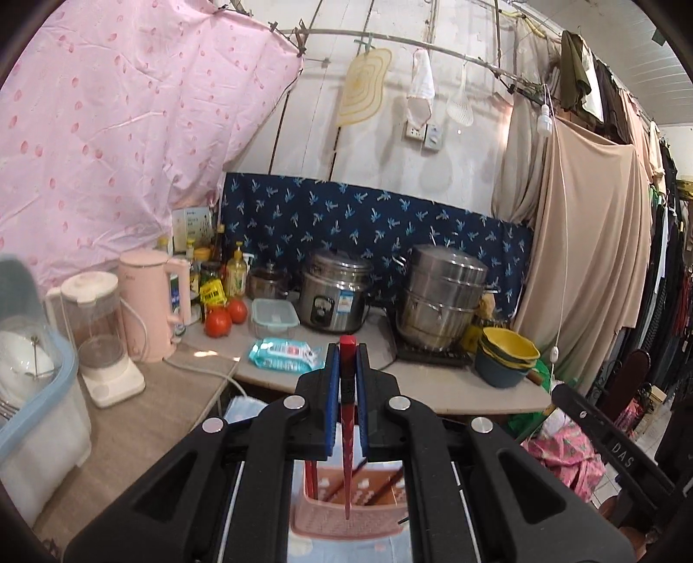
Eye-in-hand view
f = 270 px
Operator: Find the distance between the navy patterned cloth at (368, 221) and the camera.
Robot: 109.1 centimetres
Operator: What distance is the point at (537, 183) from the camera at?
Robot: 95.3 centimetres
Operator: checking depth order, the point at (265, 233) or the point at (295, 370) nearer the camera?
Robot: The point at (295, 370)
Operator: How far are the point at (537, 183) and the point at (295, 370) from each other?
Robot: 127.3 centimetres
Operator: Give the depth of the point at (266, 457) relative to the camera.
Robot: 5.2 centimetres
